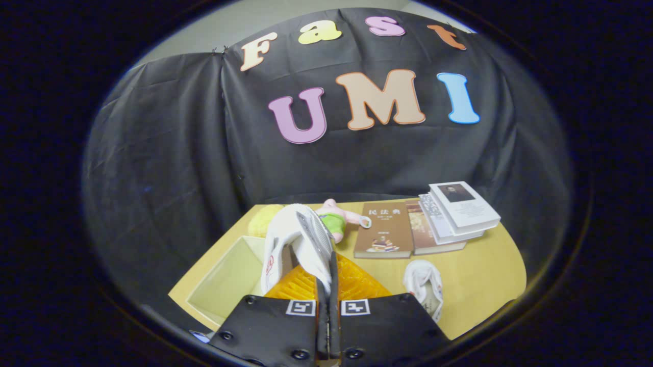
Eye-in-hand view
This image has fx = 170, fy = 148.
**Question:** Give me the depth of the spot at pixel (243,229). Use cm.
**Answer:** 69.8

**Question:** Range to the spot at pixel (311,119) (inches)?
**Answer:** 29.8

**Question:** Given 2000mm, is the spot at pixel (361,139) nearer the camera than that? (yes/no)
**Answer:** Yes.

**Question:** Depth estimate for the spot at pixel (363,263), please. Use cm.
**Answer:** 43.3

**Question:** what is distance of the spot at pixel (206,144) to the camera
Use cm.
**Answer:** 75.0

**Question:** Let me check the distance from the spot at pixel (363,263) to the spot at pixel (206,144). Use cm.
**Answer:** 104.0

